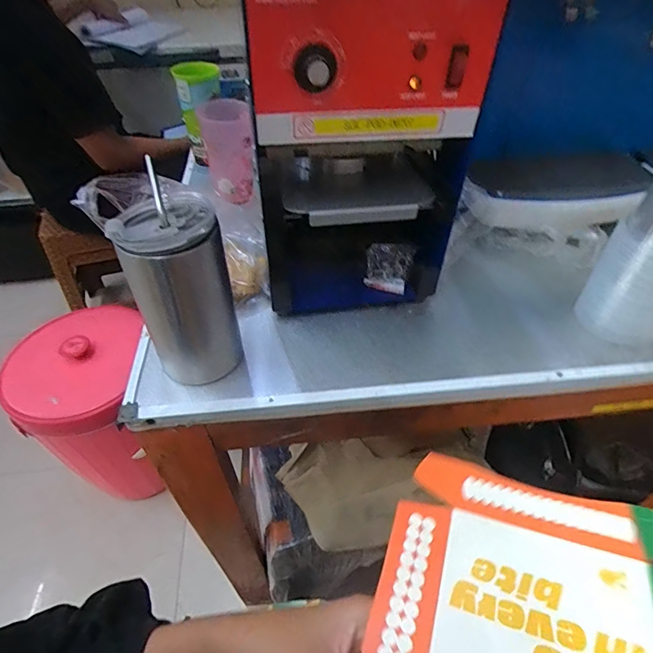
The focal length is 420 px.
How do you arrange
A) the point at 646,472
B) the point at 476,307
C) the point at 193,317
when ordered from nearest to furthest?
the point at 193,317
the point at 476,307
the point at 646,472

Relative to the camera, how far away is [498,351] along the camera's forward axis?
19.33 inches

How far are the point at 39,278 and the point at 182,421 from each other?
7.080 ft

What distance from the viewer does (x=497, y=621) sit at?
0.759 feet

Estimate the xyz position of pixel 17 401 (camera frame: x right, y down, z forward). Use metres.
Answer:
(-0.655, 0.158, 0.897)

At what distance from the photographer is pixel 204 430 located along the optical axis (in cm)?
44.9

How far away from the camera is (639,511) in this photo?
0.866 feet

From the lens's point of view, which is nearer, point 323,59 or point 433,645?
point 433,645

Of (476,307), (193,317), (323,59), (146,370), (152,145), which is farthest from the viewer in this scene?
(152,145)

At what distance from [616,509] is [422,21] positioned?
36.2 cm

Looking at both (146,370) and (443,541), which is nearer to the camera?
(443,541)

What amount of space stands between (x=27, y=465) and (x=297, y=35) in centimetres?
155.6

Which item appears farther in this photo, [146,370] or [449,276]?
[449,276]

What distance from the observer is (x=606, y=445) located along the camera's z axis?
1.05 m

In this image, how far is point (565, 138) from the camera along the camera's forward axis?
614 mm

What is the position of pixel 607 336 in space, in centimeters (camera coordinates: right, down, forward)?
(32.7, 1.1, 49.2)

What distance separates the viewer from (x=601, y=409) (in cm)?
49.8

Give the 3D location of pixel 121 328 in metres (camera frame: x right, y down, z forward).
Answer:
(-0.490, 0.004, 1.012)

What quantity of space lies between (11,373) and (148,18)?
1.21m

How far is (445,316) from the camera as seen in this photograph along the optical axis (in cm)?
51.8

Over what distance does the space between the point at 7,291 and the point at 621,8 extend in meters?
2.58

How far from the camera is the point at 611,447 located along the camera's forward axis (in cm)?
104.6

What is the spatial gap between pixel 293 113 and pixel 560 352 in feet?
1.26
